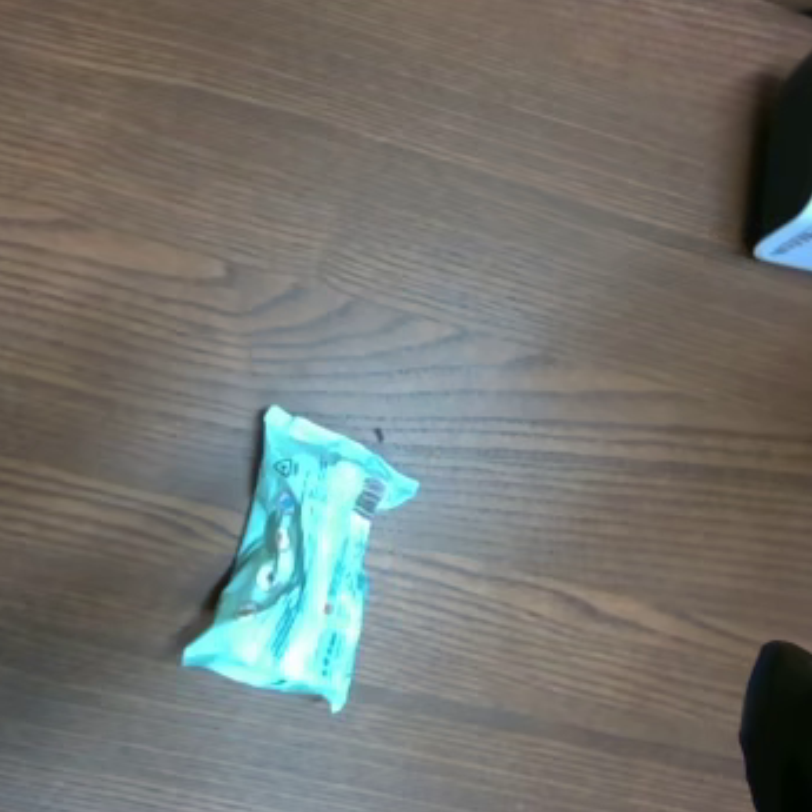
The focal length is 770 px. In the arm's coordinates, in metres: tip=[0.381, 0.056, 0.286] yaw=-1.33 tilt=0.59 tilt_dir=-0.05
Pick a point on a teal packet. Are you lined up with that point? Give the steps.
Teal packet: pixel (276, 643)
Spot straight below the gripper: (217, 543)
Error right in the image ≈ 0.027 m
Error up in the image ≈ -0.043 m
Image right, in the arm's axes = (cos(yaw), sin(yaw)) = (cos(-1.33), sin(-1.33)) = (0.238, -0.971)
Image up, in the arm's axes = (-sin(yaw), cos(yaw)) = (0.971, 0.238)
Move = error right * image right + error up * image up = 0.027 * (0.238, -0.971) + (-0.043) * (0.971, 0.238) = (-0.035, -0.036) m
Target = tip + move = (0.381, 0.056) + (-0.035, -0.036) = (0.346, 0.020) m
Distance to move = sqrt((-0.035)^2 + (-0.036)^2) = 0.050 m
Lined up (within 0.02 m)? 0.050 >= 0.02, so no
